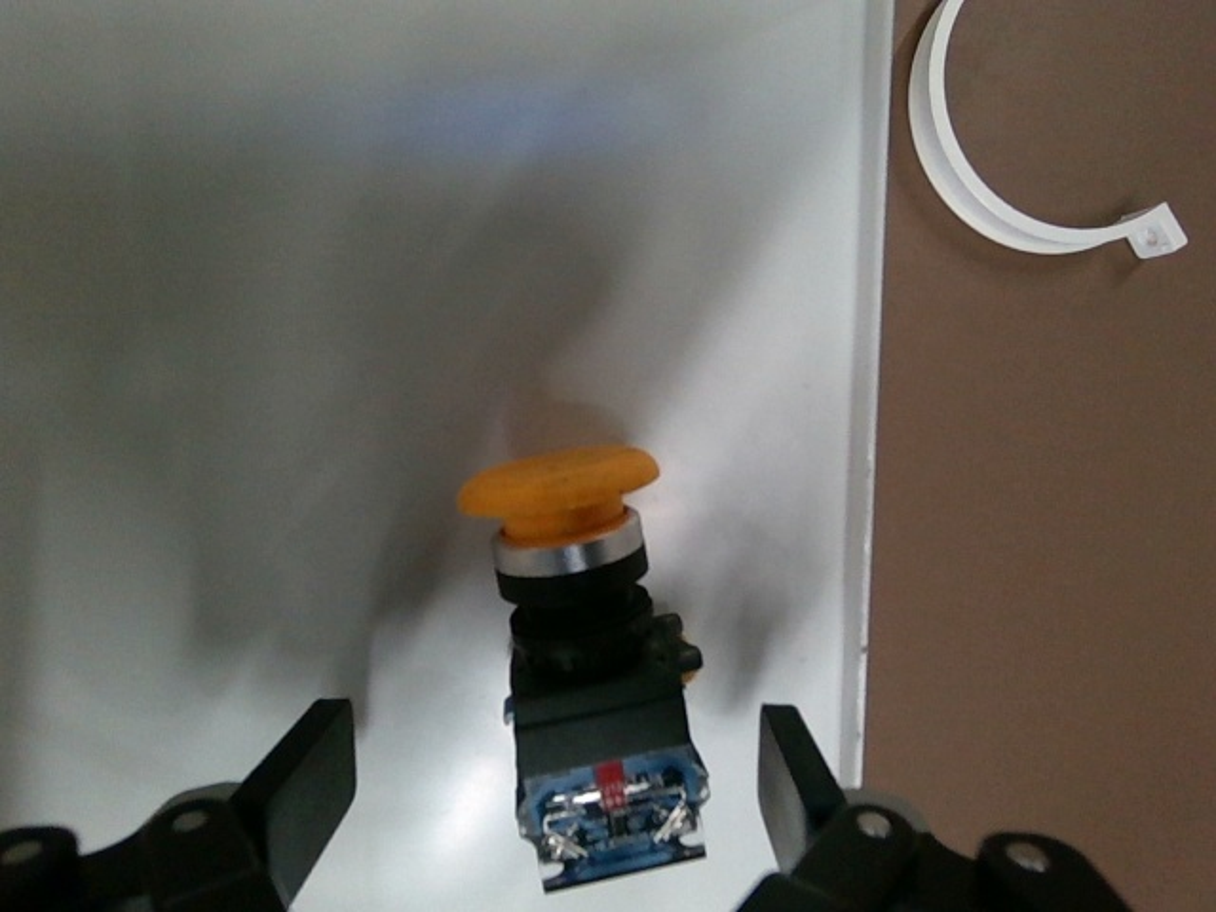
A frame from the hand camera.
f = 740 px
- Which half of the photo could be discarded by mistake without losing the white curved strip, left or right?
= left
- If the only one of the white curved strip and the orange cap @ (551, 498) left unmoved is the one nearest the lens, is the orange cap @ (551, 498) left unmoved?
= yes
- Starting your eye at the white curved strip in the image and moving it to the orange cap @ (551, 498), does your gaze move left or right?
= left
- If the gripper ignored the item closer to the image's bottom edge, which of the orange cap @ (551, 498) or the white curved strip would it pick?
= the white curved strip
- If this image loads line by line from the bottom up, which of the orange cap @ (551, 498) or the white curved strip appears on screen first?
= the orange cap
- Would the orange cap @ (551, 498) need a longer hook than the white curved strip to pull it in to the camera?
= no
